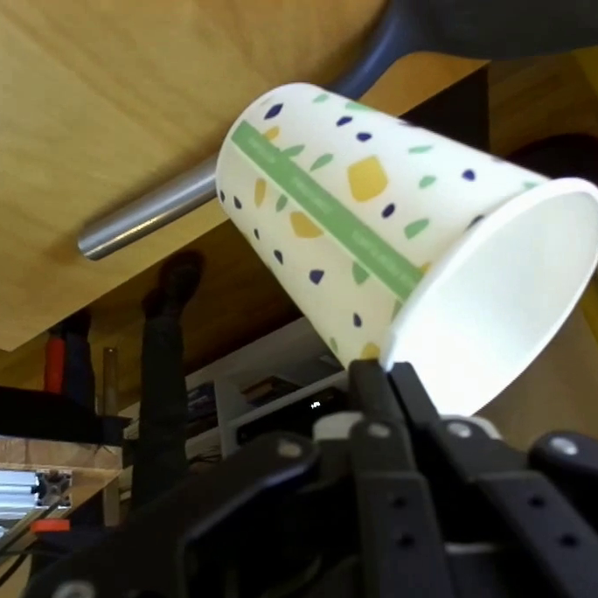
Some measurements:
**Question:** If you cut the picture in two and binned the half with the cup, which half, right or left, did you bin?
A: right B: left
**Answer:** A

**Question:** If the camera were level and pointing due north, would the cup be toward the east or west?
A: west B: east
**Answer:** B

